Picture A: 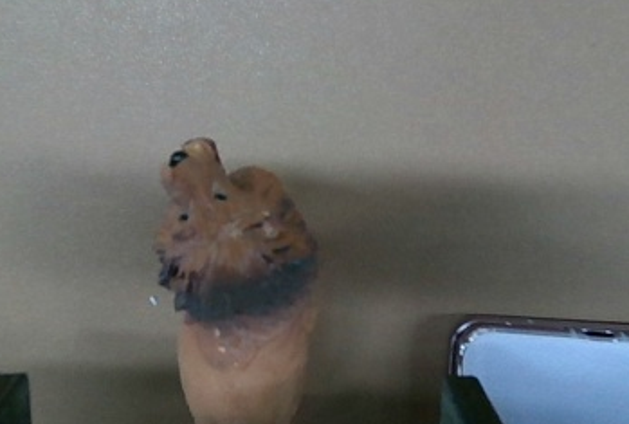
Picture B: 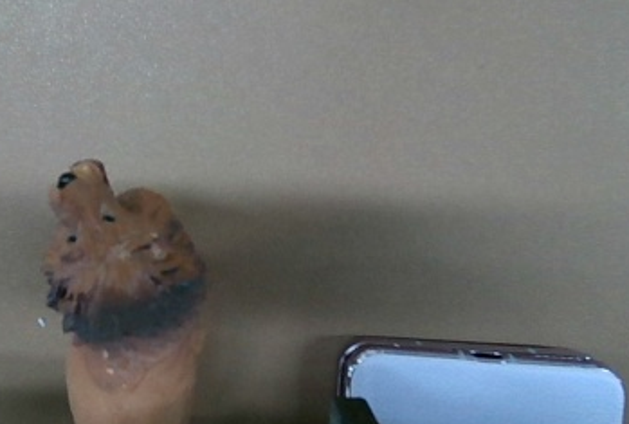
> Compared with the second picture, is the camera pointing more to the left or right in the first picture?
Left
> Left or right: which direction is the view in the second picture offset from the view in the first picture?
Right
